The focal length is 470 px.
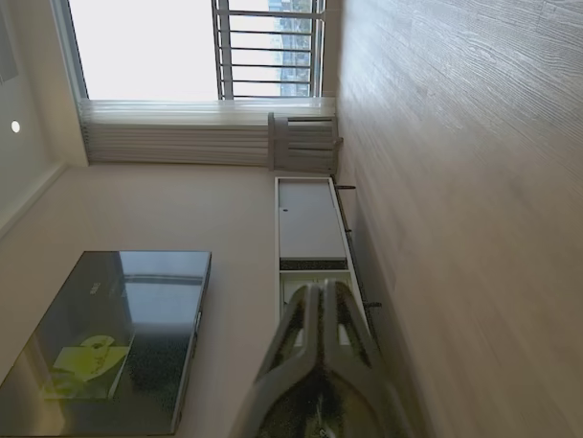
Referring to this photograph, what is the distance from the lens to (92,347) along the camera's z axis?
6.940 ft

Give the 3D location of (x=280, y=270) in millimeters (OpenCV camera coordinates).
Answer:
(-45, 233, 2124)

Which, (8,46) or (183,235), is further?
(8,46)

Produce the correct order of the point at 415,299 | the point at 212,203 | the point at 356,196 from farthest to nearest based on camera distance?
the point at 212,203, the point at 356,196, the point at 415,299

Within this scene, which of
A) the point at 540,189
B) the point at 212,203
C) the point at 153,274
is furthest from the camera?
the point at 212,203

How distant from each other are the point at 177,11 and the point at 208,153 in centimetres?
120.8

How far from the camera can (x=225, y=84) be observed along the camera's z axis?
4.169 metres

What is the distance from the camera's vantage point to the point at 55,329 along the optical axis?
2.224 meters

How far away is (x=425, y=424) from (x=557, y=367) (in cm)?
96.3

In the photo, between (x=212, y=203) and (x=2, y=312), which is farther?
(x=212, y=203)

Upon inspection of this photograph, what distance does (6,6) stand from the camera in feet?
12.175

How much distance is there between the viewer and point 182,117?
3.957 metres

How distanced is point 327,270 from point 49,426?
48.58 inches

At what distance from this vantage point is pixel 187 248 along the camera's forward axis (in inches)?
115.79

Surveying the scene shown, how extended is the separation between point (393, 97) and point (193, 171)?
231.5 centimetres

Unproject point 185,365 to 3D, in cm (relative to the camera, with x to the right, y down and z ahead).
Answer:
(-44.2, 61.5, 200.2)

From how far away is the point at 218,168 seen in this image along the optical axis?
402.2 cm

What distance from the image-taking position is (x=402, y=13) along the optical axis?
183.6 centimetres

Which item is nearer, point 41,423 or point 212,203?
point 41,423

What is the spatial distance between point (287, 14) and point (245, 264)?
2.219 meters

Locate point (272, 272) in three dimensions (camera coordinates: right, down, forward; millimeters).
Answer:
(-105, 305, 2679)

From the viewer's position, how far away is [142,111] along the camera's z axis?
13.362ft

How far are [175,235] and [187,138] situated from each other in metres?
1.198
